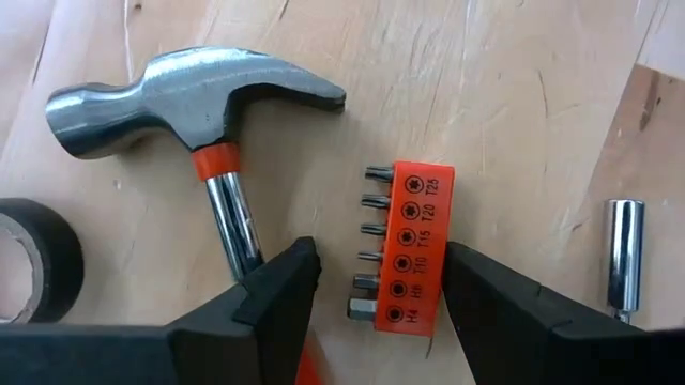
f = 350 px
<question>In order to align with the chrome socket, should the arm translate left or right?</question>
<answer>right</answer>
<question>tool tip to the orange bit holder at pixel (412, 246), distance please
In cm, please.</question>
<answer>1.9</answer>
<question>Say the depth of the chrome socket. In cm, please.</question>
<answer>9.9</answer>
